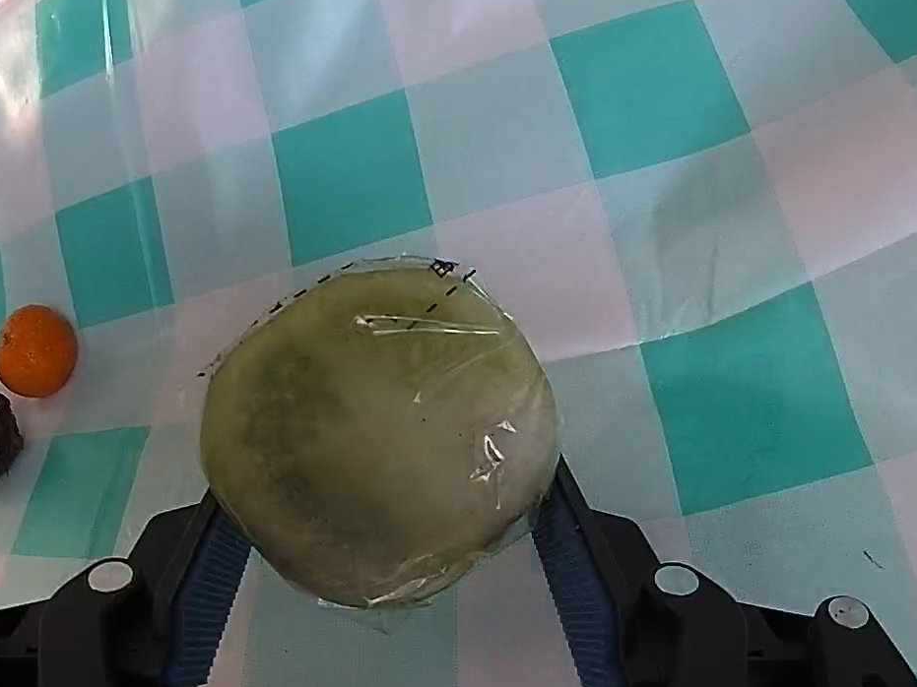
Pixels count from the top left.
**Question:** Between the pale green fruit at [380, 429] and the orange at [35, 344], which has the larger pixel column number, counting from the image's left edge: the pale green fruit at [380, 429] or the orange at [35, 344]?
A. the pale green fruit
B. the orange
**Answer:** A

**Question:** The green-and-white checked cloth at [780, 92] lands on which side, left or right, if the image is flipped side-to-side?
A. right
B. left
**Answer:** B

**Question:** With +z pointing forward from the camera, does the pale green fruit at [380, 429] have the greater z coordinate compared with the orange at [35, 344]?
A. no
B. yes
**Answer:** A

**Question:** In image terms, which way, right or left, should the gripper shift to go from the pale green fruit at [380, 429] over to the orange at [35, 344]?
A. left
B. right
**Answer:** A

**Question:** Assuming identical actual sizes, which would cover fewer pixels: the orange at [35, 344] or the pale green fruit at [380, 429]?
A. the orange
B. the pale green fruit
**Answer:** A

